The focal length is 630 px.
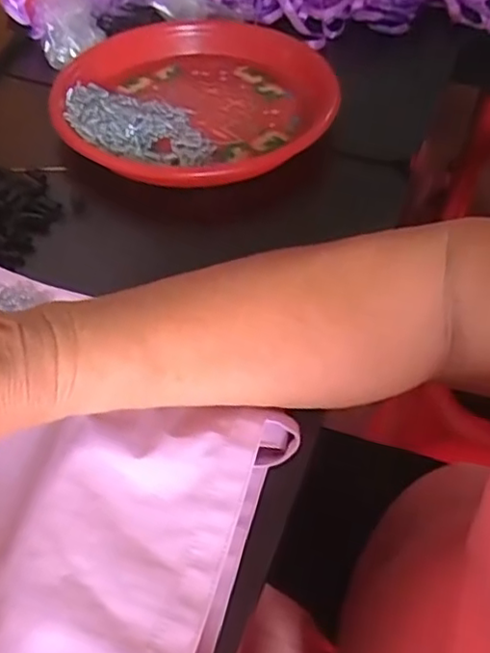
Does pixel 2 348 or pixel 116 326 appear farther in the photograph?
pixel 116 326

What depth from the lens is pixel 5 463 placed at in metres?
0.329

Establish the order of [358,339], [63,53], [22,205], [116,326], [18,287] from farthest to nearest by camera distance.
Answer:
[63,53] → [22,205] → [18,287] → [358,339] → [116,326]

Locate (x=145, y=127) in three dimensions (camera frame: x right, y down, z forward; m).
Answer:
(-0.081, -0.163, 0.505)

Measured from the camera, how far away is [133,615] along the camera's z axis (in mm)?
266

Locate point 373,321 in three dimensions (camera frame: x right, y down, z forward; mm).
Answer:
(63, -3, 313)

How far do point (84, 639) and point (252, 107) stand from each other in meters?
0.430

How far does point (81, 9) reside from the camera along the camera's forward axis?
571 millimetres

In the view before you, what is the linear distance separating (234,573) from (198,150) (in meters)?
0.326

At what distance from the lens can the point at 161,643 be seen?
260mm

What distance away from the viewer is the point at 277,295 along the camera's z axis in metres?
0.308

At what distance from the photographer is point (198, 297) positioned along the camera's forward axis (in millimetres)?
301

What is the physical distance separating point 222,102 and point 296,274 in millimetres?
296

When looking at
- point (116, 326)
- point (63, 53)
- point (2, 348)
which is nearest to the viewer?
point (2, 348)

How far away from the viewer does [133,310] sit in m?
0.291

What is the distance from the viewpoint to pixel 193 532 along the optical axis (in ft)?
0.966

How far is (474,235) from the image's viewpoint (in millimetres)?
329

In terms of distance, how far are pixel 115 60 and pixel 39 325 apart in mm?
410

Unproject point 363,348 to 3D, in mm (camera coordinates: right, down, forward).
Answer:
(58, 10, 318)

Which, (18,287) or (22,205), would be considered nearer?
(18,287)

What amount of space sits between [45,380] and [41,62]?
44.2 cm

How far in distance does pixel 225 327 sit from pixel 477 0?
58.5cm

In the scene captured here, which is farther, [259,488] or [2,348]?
[259,488]
